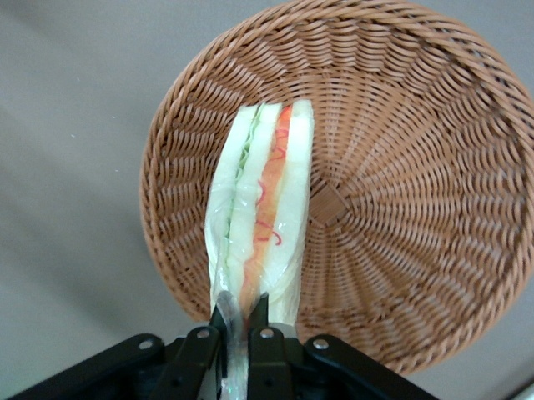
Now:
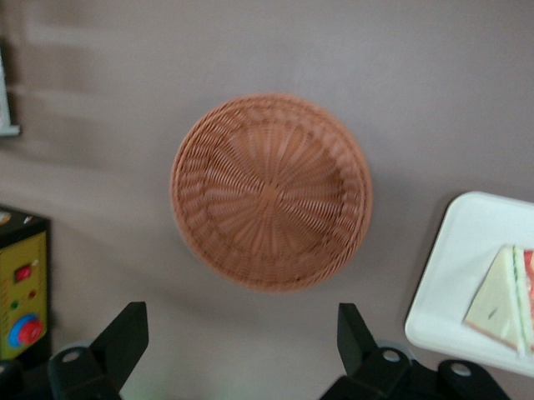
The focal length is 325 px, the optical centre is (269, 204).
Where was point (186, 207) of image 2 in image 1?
[169, 165]
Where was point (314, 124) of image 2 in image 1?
[478, 120]
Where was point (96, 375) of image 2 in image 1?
on the gripper
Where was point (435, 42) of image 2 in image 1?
out of view
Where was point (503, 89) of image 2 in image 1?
out of view
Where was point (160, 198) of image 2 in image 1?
[126, 129]
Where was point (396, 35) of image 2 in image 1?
out of view
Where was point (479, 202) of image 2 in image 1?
out of view
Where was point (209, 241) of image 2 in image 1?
[184, 239]
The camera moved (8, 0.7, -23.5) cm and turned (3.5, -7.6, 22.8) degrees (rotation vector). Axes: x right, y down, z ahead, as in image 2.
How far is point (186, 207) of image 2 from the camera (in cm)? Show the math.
In image 1: (169, 165)
Lens distortion: small
With the camera's turn undone = (169, 165) rotated by (-3.5, 7.6, -22.8) degrees = (211, 217)
Parallax in x = 211 − 186 = 25 px
Pixels from centre = 211 − 269 = -58 px
Depth = (focal length × move right − pixels from centre × move ahead) / parallax = (325 × 8 − (-58) × (-23.5)) / 25 = (2600 − 1363) / 25 = 1237 / 25 = 49.5 cm
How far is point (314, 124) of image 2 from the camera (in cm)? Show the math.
In image 1: (478, 120)
Lens distortion: small
With the camera's turn undone = (478, 120) rotated by (-3.5, 7.6, -22.8) degrees = (487, 46)
Parallax in x = 487 − 314 = 173 px
Pixels from centre = 487 − 269 = 218 px
Depth = (focal length × move right − pixels from centre × move ahead) / parallax = (325 × 8 − 218 × (-23.5)) / 173 = (2600 − (-5123)) / 173 = 7723 / 173 = 44.6 cm
